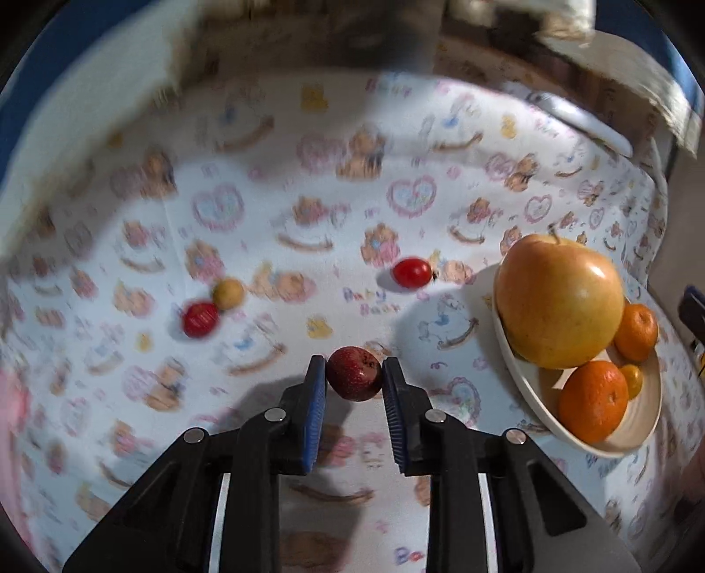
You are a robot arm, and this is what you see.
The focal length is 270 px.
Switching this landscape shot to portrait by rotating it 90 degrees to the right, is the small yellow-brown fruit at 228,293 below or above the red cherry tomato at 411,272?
above

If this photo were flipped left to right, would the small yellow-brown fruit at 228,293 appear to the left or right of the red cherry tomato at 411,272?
right

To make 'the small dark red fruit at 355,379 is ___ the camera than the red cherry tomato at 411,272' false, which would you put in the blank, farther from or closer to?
farther from

